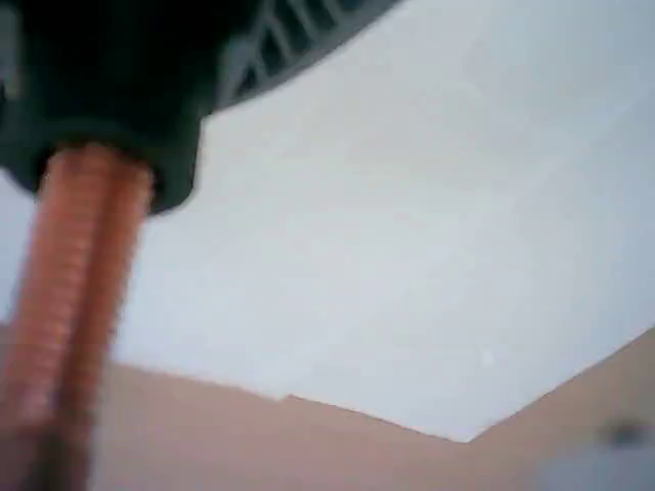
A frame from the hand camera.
How far into the scene is the point at x=473, y=418, counting from the camera? The distance from the camera to the point at x=473, y=418 is 22 centimeters.
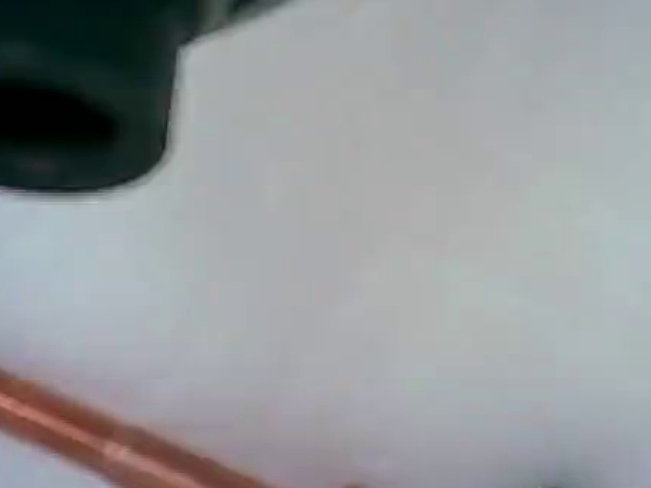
How far into the scene is the point at x=88, y=431, counting from the camera? The distance from the camera to the point at x=88, y=431 is 22 centimeters.
